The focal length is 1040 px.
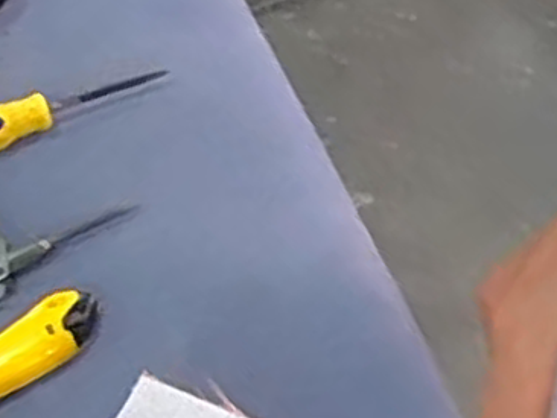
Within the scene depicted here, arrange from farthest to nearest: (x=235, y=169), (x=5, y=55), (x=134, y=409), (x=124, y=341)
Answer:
(x=5, y=55) > (x=235, y=169) > (x=124, y=341) > (x=134, y=409)

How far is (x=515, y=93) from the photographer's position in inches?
69.38

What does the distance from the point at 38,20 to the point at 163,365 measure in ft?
1.034

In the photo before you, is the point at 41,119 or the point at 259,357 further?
the point at 41,119

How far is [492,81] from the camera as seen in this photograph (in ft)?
5.780

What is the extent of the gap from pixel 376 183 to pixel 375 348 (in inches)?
40.87

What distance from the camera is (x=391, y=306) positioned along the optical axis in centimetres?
61.1

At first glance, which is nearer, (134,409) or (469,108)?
(134,409)

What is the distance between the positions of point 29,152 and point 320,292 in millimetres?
212

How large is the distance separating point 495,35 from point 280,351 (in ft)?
4.404

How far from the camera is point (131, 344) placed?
58.4cm

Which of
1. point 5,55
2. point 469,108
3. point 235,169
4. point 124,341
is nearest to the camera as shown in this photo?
point 124,341

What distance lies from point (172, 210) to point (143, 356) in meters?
0.103

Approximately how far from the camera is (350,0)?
1882mm

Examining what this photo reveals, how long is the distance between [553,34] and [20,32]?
4.163ft

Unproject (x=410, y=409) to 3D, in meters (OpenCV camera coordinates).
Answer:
(0.073, 0.112, 0.587)

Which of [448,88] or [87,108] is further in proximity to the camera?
[448,88]

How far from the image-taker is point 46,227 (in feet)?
2.048

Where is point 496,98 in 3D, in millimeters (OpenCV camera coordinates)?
(363, -185, 1749)

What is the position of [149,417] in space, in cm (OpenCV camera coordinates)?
(-4.3, 6.9, 34.7)

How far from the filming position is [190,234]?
63.4cm

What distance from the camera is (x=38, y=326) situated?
57.6 cm

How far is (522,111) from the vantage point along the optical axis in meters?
1.750
